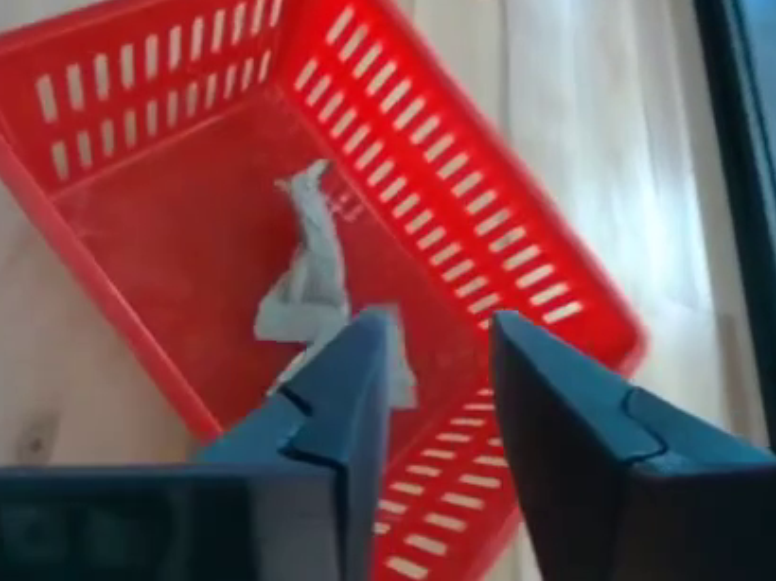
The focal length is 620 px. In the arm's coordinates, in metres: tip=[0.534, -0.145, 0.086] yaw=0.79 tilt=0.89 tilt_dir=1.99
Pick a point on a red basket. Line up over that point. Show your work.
Red basket: pixel (163, 99)
Spot straight below the gripper: (308, 420)
Gap right in the image ≈ -0.055 m
Gap up in the image ≈ 0.082 m
Image right, in the arm's axes = (cos(yaw), sin(yaw)) = (cos(0.79), sin(0.79)) = (0.704, 0.710)
Image up, in the arm's axes = (-sin(yaw), cos(yaw)) = (-0.710, 0.704)
Move = gap right · image right + gap up · image up = -0.055 · (0.704, 0.710) + 0.082 · (-0.710, 0.704) = (-0.097, 0.019) m
Target = tip + move = (0.534, -0.145) + (-0.097, 0.019) = (0.437, -0.126) m
Distance to move = √((-0.097)² + 0.019²) = 0.099 m
Lined up before the move (within 0.02 m)? 0.099 ≥ 0.02, so no
